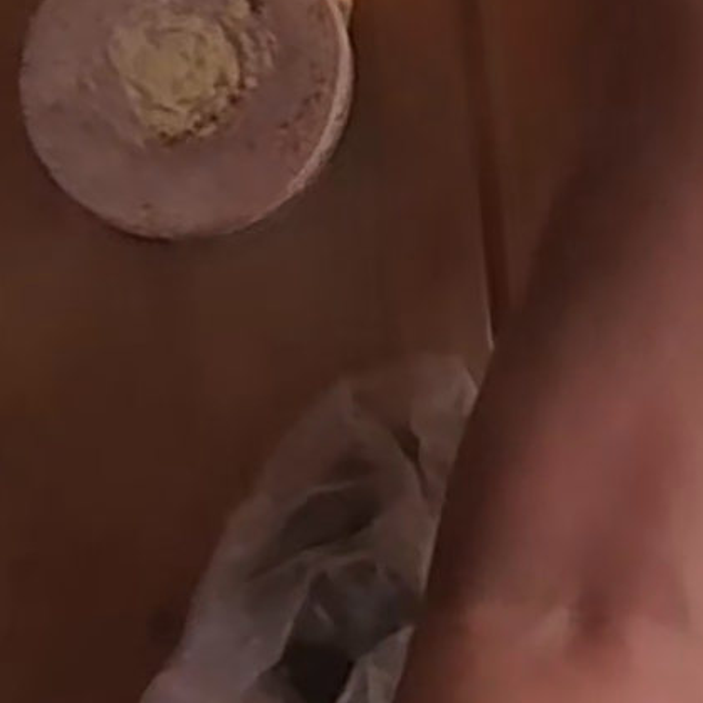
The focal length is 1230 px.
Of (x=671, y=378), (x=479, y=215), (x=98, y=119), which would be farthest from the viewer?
(x=479, y=215)

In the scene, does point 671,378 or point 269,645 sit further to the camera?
point 269,645

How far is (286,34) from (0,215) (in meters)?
0.185

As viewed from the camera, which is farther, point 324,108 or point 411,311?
point 411,311

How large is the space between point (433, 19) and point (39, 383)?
213 millimetres

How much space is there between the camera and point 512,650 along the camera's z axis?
33.2cm

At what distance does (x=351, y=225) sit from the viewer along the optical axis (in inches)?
18.82

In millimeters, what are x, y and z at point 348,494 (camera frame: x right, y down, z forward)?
(0, 51, 460)

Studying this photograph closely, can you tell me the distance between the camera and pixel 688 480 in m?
0.349

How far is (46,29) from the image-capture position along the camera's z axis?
0.397 m

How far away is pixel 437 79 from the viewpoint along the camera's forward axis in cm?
47.3

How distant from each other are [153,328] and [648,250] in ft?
0.716

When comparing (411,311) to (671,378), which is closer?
(671,378)

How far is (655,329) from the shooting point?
0.357 m

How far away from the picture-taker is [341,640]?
0.454m

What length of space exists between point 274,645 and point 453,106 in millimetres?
208

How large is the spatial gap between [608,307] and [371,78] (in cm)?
16.2

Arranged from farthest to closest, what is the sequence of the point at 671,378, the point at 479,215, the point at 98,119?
the point at 479,215 → the point at 98,119 → the point at 671,378

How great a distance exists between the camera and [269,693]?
457 millimetres

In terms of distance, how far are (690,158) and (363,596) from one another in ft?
0.654

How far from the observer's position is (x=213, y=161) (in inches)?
15.11

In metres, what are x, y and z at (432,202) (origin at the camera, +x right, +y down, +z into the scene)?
(0.031, -0.058, 0.474)

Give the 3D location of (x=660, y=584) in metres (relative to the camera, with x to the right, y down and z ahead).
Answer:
(0.085, 0.064, 0.339)
